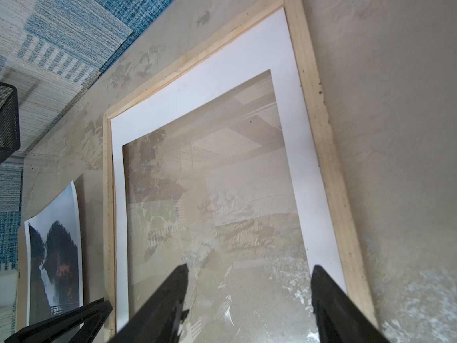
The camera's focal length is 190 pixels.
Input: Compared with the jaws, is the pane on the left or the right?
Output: Left
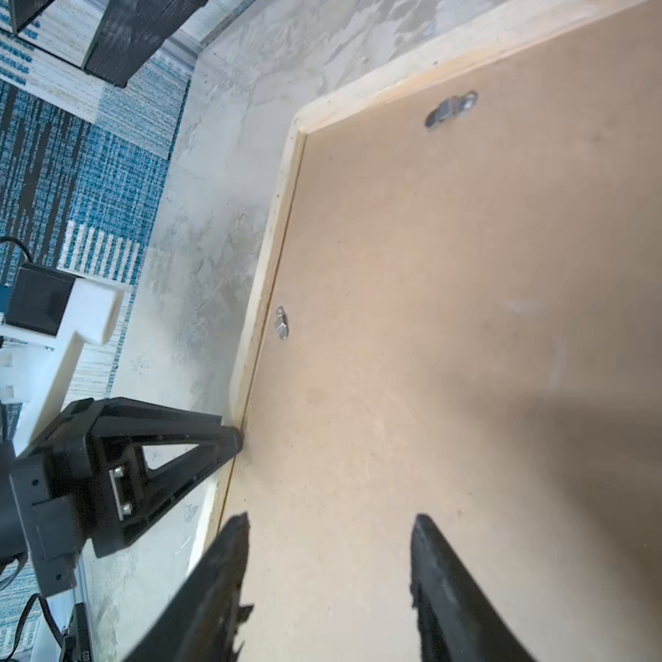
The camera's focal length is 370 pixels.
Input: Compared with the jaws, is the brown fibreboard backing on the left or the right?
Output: Right
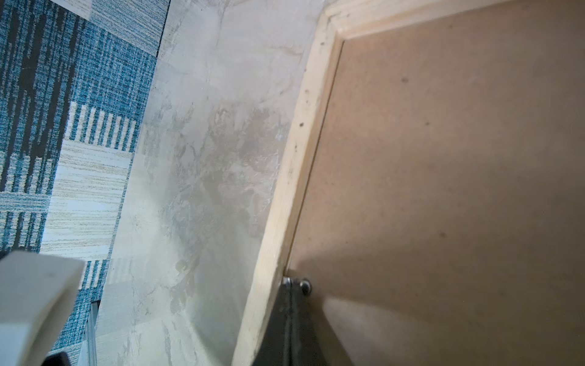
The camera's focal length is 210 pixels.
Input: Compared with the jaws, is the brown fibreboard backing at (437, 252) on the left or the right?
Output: Right
